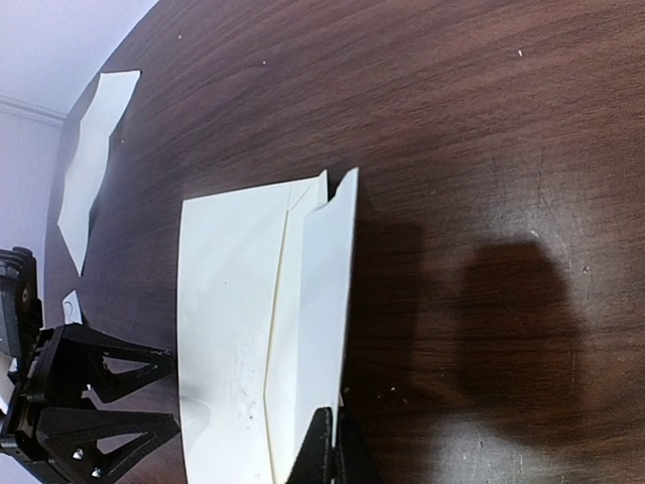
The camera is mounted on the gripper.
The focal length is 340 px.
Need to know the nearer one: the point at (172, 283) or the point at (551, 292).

point at (551, 292)

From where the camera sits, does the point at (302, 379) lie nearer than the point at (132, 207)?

Yes.

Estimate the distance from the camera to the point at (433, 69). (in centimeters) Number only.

13.4

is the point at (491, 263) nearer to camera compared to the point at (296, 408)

Yes.

